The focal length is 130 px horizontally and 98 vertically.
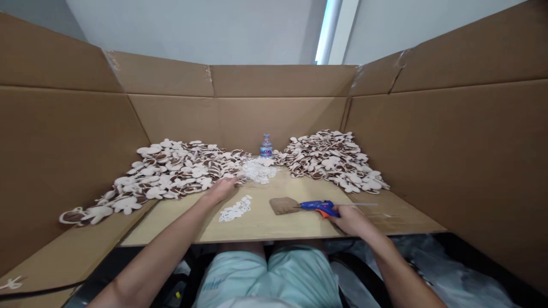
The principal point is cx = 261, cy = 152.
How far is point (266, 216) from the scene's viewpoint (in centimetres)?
39.7

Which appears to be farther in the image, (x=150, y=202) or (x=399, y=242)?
(x=399, y=242)

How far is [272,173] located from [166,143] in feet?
1.860

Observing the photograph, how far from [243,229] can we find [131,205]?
35.7cm

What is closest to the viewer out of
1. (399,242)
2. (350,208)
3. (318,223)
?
(350,208)

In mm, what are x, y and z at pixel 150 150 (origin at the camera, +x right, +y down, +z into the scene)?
(-499, -11, 605)

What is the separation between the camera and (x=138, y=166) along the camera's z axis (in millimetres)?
558

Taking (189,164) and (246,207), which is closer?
(246,207)

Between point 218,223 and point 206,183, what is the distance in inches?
8.01

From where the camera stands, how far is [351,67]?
62.8 cm

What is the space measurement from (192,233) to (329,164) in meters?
0.558

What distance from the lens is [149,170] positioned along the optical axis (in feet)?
1.806

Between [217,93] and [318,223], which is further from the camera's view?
[217,93]

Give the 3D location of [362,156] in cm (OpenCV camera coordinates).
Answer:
(45.7, 2.5, 61.2)

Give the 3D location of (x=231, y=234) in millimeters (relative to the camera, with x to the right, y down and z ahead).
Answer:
(-78, 277, 344)

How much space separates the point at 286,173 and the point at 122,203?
0.588m

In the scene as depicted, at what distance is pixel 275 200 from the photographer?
452 mm

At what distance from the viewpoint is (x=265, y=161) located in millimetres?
725

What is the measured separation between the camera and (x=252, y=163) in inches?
28.21

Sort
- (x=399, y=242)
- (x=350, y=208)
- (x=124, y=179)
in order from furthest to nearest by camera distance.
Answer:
1. (x=399, y=242)
2. (x=124, y=179)
3. (x=350, y=208)

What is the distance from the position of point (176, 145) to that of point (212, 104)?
1.103ft

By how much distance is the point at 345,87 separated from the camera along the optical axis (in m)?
0.694

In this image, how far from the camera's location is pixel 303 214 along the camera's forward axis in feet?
1.318
